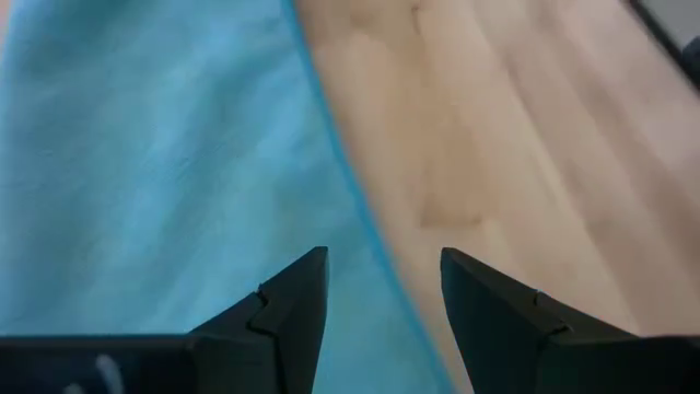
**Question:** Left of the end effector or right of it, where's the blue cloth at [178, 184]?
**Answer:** left

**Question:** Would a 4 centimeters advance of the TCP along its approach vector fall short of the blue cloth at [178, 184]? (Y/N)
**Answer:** Y

